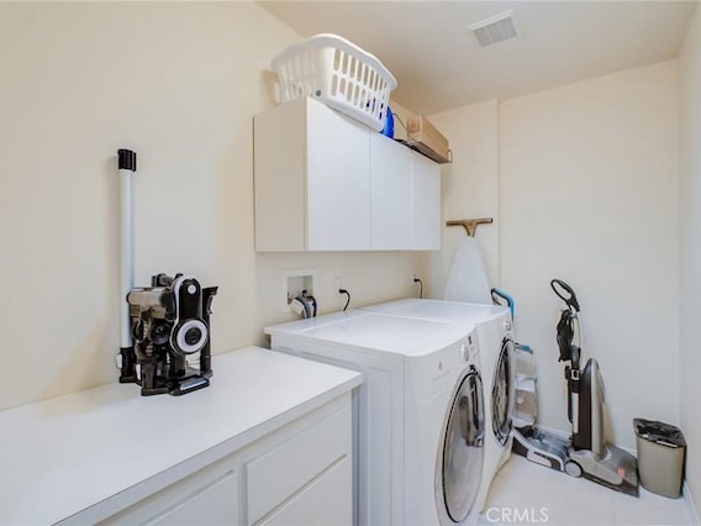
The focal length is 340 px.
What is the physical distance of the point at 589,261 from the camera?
7.63 feet

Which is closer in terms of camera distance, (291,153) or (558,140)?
(291,153)

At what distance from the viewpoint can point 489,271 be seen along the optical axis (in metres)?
2.63

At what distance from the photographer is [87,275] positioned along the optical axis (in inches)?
41.2

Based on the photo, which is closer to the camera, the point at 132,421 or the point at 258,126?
the point at 132,421

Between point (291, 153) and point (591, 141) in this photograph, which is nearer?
point (291, 153)

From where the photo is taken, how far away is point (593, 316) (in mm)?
2321

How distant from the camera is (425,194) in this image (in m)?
2.26

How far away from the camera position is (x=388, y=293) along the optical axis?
2560mm

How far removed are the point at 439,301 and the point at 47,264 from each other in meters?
2.15

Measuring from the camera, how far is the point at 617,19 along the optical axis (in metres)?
1.73

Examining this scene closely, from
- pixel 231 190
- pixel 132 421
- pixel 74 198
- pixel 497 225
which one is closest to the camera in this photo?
pixel 132 421

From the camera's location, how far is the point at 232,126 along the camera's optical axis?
147cm

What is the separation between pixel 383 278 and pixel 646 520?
72.7 inches

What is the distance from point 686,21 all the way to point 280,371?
2.55m

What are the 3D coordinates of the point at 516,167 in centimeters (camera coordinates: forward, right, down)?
(258, 124, -71)

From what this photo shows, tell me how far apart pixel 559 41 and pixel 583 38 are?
12 cm

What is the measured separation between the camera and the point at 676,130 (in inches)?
81.4

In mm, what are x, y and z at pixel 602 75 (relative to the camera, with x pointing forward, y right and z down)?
(2263, 1639, -1216)

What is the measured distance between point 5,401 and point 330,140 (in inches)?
53.4

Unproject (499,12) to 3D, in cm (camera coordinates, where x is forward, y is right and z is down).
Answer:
(166, 71, -120)

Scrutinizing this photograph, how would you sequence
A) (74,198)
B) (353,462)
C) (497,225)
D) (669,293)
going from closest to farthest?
(74,198)
(353,462)
(669,293)
(497,225)

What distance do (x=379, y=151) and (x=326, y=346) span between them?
3.43 ft
